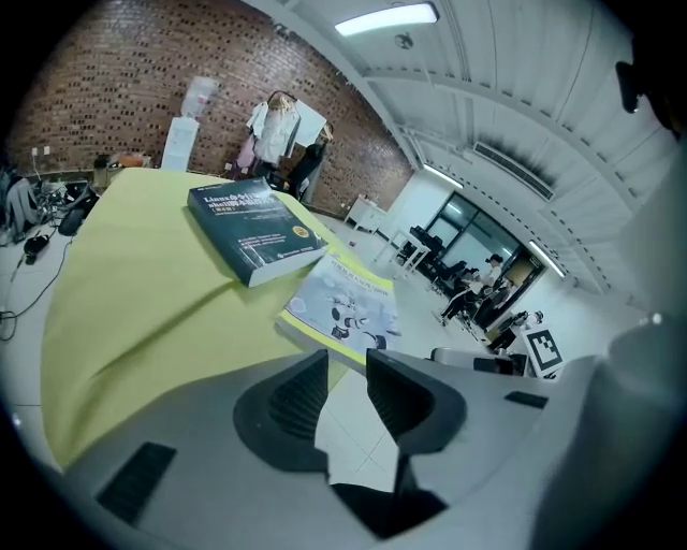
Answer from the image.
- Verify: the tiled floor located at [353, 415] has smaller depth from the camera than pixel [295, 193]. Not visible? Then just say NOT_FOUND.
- Yes
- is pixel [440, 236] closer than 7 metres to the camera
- Yes
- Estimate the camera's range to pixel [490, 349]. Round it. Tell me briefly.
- I'd say 2.9 metres.
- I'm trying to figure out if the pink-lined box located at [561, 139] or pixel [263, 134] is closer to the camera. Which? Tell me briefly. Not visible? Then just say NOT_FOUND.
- NOT_FOUND
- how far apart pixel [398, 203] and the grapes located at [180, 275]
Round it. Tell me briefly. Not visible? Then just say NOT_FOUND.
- NOT_FOUND
